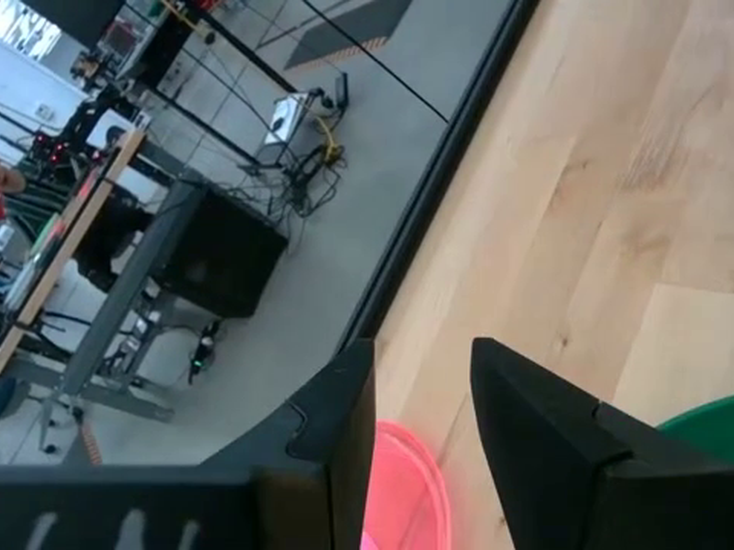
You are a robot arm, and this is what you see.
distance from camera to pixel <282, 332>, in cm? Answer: about 225.9cm
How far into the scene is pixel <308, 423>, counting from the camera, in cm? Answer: about 6.6cm
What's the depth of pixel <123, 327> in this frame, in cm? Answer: about 269.1cm
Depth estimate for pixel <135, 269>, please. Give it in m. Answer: about 2.356m
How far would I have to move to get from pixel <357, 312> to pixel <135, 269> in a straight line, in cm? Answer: about 220.5cm
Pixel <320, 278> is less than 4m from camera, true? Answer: yep
